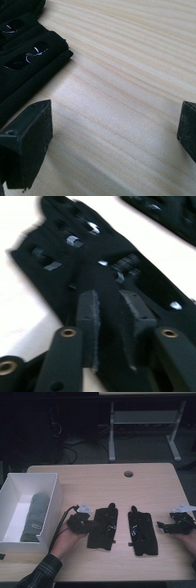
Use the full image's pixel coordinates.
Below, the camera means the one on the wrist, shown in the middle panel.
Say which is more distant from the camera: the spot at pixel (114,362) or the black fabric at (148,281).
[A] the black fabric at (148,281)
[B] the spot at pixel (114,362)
[A] the black fabric at (148,281)

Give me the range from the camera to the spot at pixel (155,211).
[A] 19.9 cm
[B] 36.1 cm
[A] 19.9 cm

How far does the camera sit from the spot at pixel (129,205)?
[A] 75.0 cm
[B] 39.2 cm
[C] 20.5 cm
[C] 20.5 cm

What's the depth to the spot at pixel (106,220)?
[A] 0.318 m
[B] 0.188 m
[B] 0.188 m

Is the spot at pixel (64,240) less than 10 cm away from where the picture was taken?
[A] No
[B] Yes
[A] No

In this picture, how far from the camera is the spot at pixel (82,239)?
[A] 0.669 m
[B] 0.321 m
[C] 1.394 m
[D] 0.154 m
[D] 0.154 m

